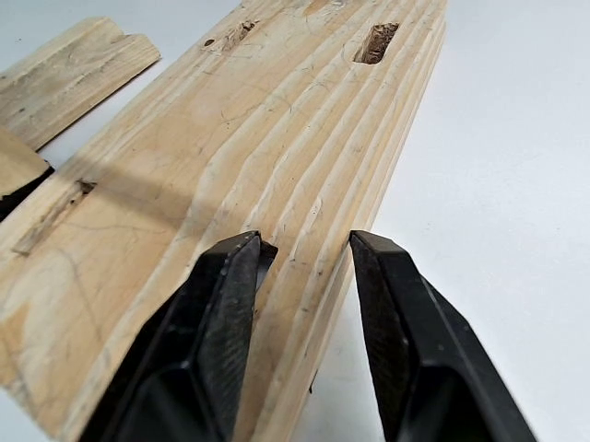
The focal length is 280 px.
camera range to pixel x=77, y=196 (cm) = 11.7
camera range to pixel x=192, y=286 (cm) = 6.3
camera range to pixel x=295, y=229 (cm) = 10.2
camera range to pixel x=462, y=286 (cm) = 11.4
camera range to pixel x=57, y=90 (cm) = 20.5
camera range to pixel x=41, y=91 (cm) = 21.0
